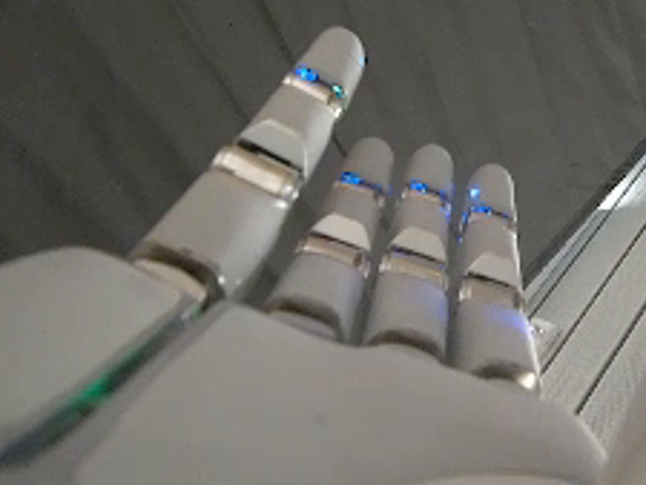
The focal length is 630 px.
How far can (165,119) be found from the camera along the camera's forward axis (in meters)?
0.804

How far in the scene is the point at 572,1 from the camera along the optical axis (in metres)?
1.078

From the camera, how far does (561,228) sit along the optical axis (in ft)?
3.835

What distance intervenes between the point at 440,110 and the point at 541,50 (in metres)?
0.245

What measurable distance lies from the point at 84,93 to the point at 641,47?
1.013 m

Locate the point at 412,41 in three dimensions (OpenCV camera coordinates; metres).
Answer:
(0.134, -0.278, 0.941)

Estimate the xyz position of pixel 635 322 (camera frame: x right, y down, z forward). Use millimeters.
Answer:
(1006, 252, 1899)

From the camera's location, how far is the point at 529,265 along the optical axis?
114.9cm

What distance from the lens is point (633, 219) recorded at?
7.431ft

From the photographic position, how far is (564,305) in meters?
2.159

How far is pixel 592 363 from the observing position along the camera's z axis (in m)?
1.903

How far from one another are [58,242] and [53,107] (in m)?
0.131

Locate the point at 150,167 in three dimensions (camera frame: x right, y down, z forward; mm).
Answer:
(-178, -81, 812)

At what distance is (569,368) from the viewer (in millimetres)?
1948

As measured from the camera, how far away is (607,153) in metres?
1.193
